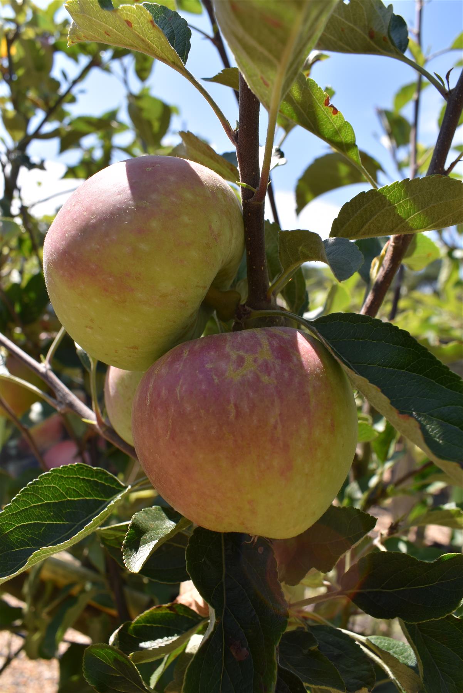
> Between the surface at x=193, y=475 and the shaded dark green leaf located at x=321, y=543, what's the distance?
Roughly 3.1 inches in a straight line.
> What's the camera depth reading for the surface at x=269, y=348?
It's roughly 10.2 inches from the lens.
> Checking: how far is the surface at x=369, y=360 from my camera right now?
Close to 10.3 inches.
> What's the range from the camera to the green leaf located at x=308, y=113?
Somewhere near 12.3 inches.
> distance from camera to the shaded dark green leaf located at x=321, y=543?
The shaded dark green leaf located at x=321, y=543 sits about 12.1 inches away.
> Tell me the distance from the viewpoint to the apple located at x=246, y=431.
It's about 9.8 inches away.
